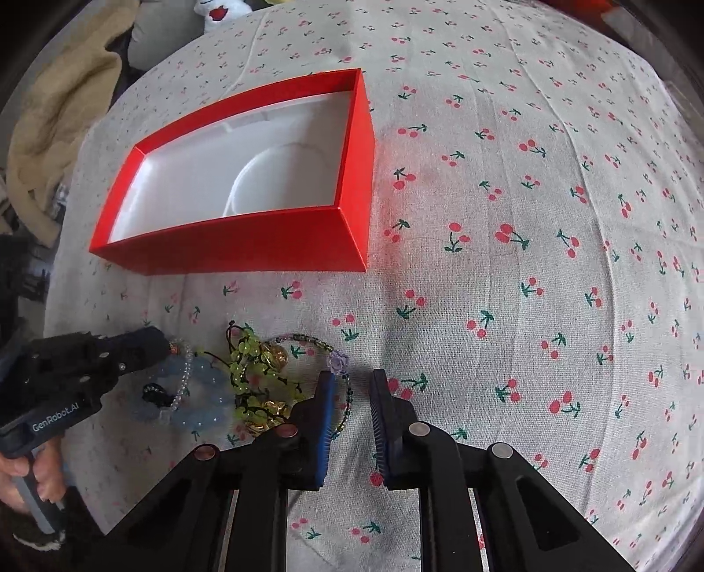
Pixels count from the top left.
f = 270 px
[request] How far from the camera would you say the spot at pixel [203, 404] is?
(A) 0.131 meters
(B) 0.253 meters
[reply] (A)
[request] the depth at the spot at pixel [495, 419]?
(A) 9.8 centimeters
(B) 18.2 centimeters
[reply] (A)
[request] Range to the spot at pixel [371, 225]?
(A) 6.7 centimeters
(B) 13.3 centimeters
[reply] (B)
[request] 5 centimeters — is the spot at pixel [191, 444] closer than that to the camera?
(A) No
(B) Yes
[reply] (A)
